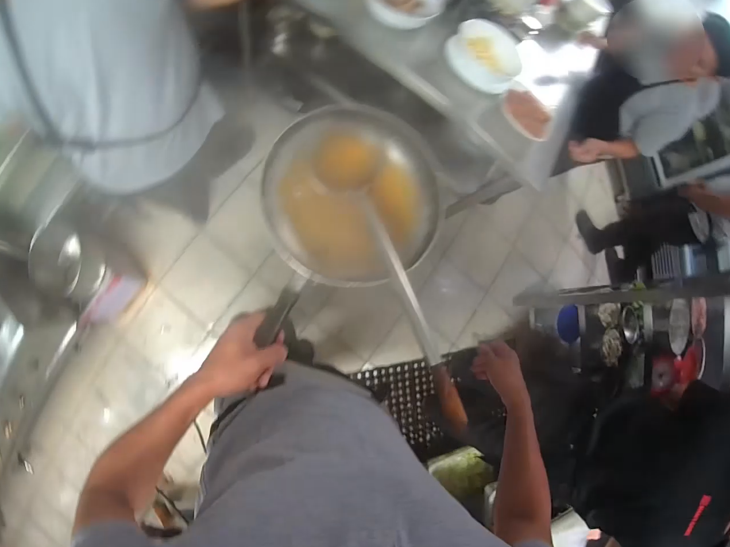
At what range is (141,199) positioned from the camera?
46.37 inches

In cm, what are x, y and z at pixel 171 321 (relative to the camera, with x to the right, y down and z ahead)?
(-83.9, 21.7, 137.0)

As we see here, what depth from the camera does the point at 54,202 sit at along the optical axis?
0.830 meters

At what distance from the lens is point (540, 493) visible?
1.313 feet

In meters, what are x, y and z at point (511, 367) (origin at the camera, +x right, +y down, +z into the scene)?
(0.265, 0.169, 0.582)

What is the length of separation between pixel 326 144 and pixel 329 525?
1.764 ft

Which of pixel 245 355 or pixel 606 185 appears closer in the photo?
pixel 245 355

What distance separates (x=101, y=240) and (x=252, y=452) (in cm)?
115.7

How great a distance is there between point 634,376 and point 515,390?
1.107 m

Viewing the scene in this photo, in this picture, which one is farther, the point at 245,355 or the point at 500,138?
the point at 500,138

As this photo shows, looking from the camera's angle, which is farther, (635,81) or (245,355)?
(635,81)

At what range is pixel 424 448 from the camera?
1.539 meters

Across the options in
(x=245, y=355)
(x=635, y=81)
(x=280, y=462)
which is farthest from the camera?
(x=635, y=81)

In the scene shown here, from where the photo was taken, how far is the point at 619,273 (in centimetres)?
197.5

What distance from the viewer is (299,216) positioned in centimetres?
54.6

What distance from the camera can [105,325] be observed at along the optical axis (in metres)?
1.215

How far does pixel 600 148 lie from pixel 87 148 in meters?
1.218

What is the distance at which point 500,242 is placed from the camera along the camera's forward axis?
5.376 ft

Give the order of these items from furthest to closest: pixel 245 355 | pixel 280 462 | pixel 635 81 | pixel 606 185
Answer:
pixel 606 185 > pixel 635 81 > pixel 245 355 > pixel 280 462

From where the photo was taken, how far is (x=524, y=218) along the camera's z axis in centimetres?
168.2

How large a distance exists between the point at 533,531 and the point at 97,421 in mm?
1819

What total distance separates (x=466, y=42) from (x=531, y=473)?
88.2 centimetres

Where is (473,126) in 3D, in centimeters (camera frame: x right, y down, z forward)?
(26.8, -35.3, 77.9)
